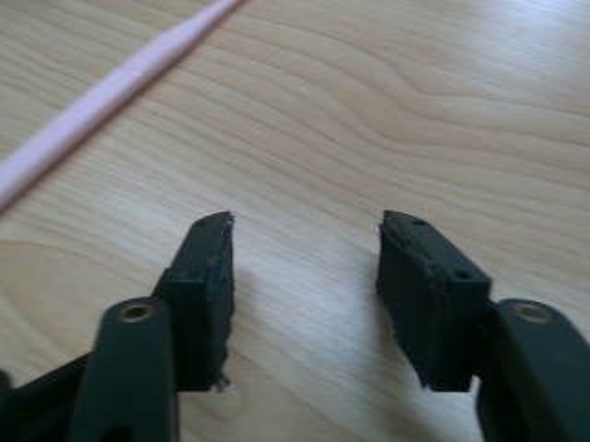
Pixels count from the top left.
> In the actual world, point (421, 209) is how far from the toothbrush handle at (76, 118)? A rough figure will do. Tell me briefly.
Roughly 0.13 metres.
> How far is the toothbrush handle at (76, 118) from where the picture was taken? A rough figure will do. Tell me briefly.
0.14 metres, roughly.
> I need to know which of point (377, 290) and point (480, 102) is farther from the camera. Answer in a sentence.
Point (480, 102) is more distant.
